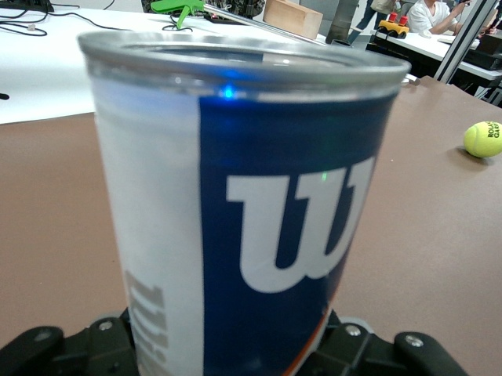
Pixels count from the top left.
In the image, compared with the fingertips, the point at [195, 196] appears higher.
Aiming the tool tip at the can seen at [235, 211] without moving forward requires 0.3 inches to the right and 2.6 inches up.
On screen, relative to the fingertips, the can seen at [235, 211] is higher.
